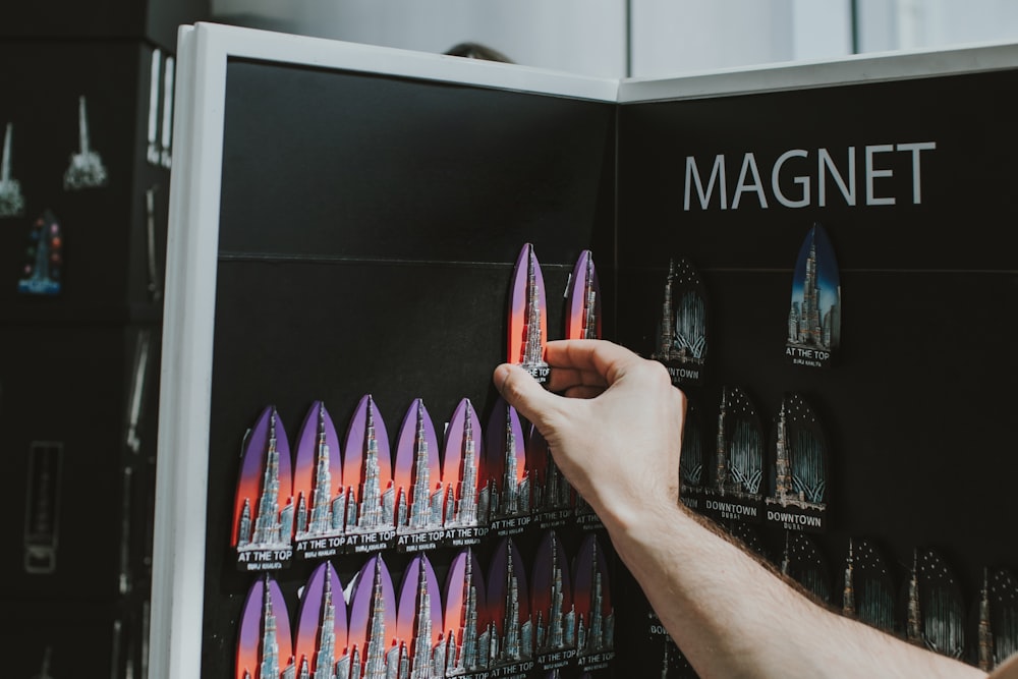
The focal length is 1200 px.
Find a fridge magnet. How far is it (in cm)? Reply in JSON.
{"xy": [265, 499], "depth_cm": 65.1}
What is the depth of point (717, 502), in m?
0.729
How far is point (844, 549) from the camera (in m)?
0.691
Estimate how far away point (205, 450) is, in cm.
64.3
